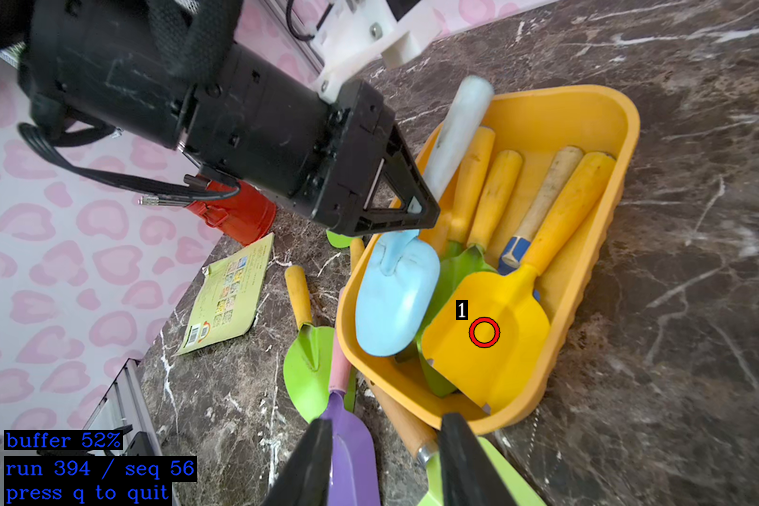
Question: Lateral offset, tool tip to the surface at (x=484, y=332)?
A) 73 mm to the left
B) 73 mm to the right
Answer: B

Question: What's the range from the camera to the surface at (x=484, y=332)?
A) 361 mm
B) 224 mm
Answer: B

